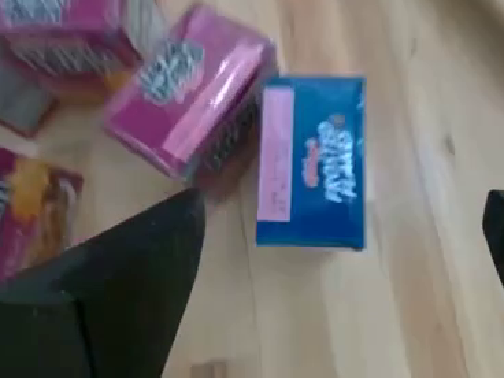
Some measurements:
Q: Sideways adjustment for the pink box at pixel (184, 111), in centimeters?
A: left 5.8 cm
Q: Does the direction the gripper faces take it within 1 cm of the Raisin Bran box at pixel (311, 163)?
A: no
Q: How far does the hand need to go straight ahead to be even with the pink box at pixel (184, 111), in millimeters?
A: approximately 70 mm
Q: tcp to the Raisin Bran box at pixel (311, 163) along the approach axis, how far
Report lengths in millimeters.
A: approximately 70 mm
